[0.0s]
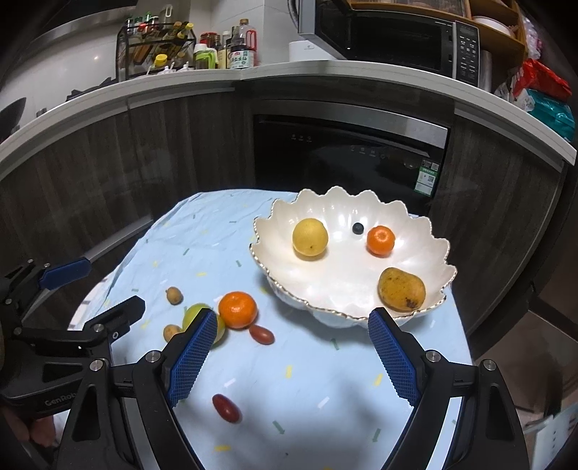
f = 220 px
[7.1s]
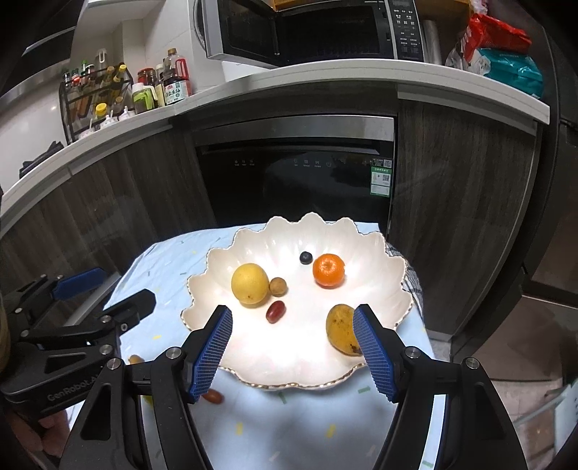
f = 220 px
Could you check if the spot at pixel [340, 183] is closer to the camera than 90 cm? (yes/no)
yes

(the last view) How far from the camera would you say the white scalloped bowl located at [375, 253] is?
around 30.4 cm

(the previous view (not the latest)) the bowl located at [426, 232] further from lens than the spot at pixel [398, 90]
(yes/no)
no

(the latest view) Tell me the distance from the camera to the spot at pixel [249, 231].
around 36.8 cm

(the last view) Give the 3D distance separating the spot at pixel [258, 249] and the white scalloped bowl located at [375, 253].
around 18.7 cm

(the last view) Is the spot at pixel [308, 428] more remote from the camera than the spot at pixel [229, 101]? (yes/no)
no

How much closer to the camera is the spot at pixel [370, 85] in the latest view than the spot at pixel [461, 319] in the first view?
22.5 cm

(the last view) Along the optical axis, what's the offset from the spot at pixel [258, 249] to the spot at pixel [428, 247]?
around 10.1 cm

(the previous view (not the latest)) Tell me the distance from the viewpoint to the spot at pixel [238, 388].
around 19.1 cm

